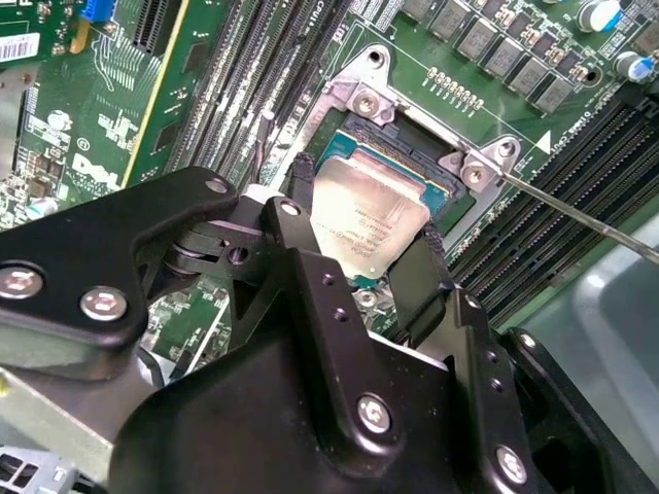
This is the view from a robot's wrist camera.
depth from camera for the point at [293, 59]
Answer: 14 centimetres
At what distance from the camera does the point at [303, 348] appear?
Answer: 7 centimetres
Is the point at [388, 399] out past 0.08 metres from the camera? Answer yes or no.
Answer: no
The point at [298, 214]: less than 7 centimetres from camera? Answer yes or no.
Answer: no
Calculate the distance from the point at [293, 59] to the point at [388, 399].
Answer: 11 centimetres
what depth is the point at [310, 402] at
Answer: 7 centimetres
